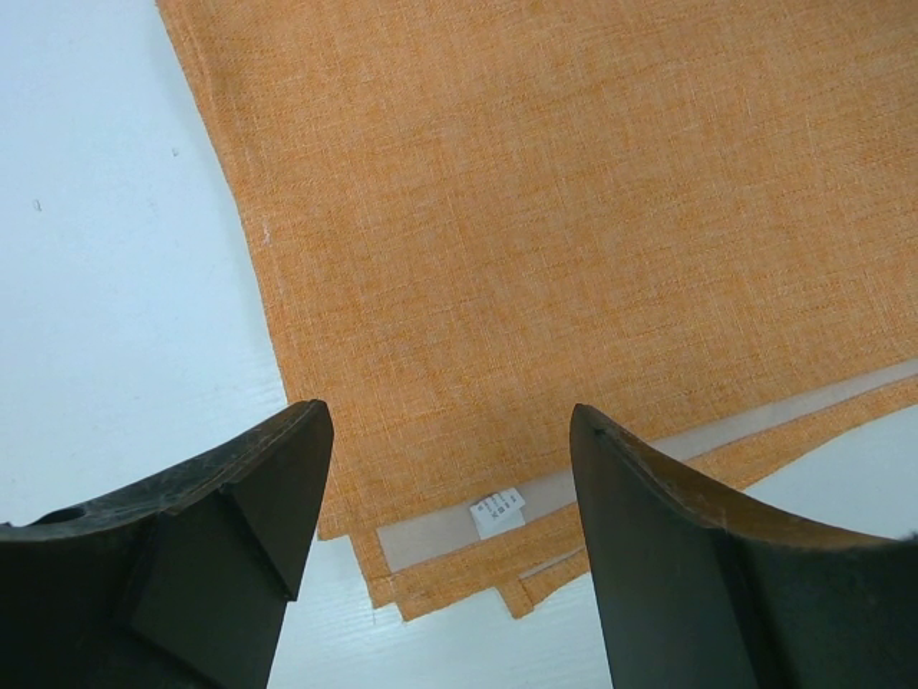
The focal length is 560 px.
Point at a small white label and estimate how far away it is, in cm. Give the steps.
Location: (498, 513)
Endpoints: (475, 522), (523, 504)
Apparent span = √((523 - 475)² + (522 - 504)²) = 51 px
True span ≈ 2.8 cm
Depth = focal length · true span / apparent span = 560 · 2.8 / 51 = 30.7 cm
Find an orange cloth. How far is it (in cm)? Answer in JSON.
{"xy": [575, 216], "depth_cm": 31.2}
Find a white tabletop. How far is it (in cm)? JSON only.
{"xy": [115, 287], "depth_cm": 33.3}
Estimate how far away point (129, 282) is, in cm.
33.2
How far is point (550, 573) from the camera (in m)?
0.306
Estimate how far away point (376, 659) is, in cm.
31.2
